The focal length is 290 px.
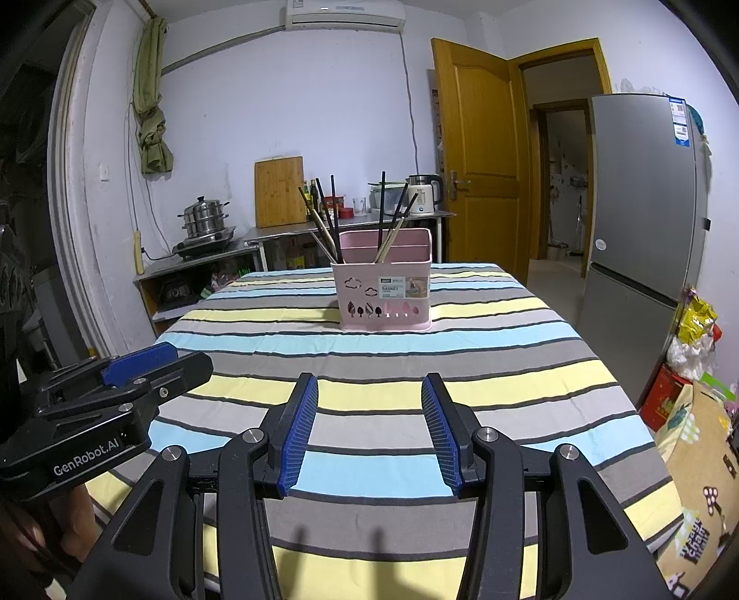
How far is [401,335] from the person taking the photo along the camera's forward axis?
411 mm

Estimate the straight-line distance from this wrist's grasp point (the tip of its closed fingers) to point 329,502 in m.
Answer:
0.139

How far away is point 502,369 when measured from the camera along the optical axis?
1.035ft

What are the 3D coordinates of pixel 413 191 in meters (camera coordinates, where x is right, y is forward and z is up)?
(0.255, 1.483, 0.663)

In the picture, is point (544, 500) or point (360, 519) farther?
point (360, 519)

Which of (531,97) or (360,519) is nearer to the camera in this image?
(360,519)

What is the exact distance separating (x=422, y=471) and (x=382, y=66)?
7.337 feet

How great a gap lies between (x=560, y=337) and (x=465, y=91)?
1.808 metres

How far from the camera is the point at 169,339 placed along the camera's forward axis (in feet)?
1.453

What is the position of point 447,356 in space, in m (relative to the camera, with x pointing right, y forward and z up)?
(0.103, 0.357, -0.060)

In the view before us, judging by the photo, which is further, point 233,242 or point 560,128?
point 560,128

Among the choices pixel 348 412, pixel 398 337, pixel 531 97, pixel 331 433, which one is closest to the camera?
pixel 331 433

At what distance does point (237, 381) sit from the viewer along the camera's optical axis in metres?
0.339

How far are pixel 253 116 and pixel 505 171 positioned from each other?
1.742 m

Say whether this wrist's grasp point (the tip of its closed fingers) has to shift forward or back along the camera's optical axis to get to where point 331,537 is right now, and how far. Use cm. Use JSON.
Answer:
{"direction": "forward", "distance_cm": 3.1}

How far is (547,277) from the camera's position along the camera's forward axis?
8.288 ft

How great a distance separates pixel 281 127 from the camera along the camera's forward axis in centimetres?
149.0

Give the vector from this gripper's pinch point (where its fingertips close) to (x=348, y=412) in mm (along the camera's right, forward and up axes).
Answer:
(-21, 157, -72)

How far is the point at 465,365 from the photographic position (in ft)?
1.097

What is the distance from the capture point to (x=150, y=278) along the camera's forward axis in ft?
3.783

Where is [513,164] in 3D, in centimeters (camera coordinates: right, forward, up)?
(104.8, 166.1, 104.7)

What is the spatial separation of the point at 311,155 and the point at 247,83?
0.724 m

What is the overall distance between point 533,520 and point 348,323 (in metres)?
0.370

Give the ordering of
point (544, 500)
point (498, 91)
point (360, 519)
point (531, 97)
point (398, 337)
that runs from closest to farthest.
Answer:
point (544, 500) < point (360, 519) < point (398, 337) < point (498, 91) < point (531, 97)

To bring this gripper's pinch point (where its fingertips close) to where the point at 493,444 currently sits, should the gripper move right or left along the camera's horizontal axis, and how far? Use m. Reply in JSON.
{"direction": "right", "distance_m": 0.035}

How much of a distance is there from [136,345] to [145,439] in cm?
154.6

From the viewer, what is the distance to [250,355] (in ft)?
1.287
